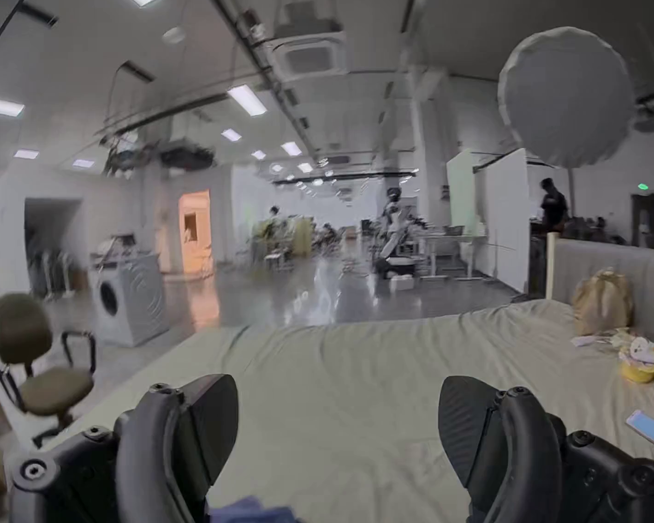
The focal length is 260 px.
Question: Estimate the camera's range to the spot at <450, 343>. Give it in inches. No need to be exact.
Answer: 36

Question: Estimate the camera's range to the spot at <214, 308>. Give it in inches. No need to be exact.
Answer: 136

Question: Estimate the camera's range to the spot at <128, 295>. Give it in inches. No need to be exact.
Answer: 77

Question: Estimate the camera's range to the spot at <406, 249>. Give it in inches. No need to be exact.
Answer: 193

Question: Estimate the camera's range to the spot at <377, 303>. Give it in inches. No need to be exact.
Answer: 127

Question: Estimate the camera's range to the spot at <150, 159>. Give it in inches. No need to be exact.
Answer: 243

